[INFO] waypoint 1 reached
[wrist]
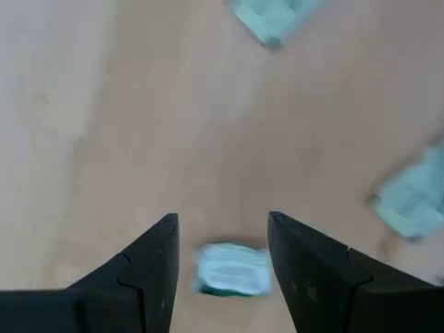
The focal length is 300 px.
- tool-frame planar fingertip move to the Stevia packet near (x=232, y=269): 0.013m right, 0.062m down
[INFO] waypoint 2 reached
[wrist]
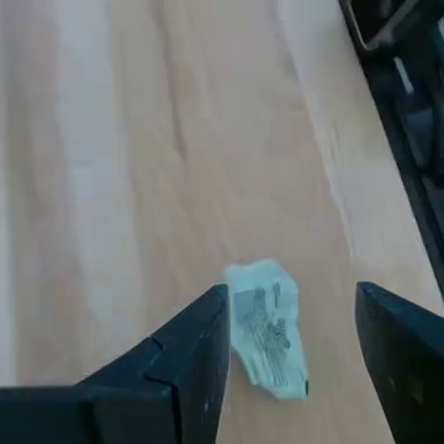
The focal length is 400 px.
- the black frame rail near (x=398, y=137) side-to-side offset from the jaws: 0.073m right
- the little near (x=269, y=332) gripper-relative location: 0.004m left, 0.043m down, 0.045m forward
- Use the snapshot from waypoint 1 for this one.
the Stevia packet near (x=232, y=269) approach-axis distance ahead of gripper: 0.052m
